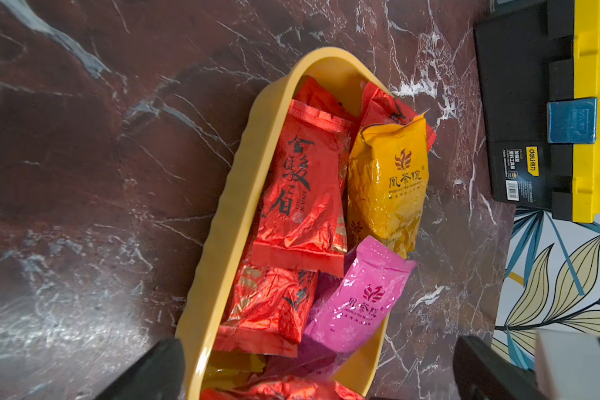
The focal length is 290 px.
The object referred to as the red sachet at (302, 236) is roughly 9.6 cm long.
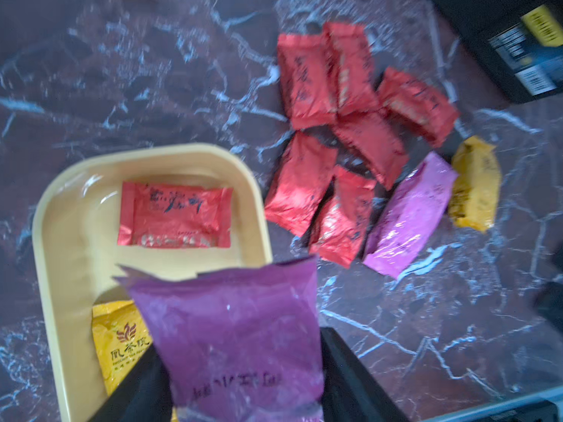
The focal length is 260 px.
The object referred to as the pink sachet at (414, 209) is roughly 14.3 cm long.
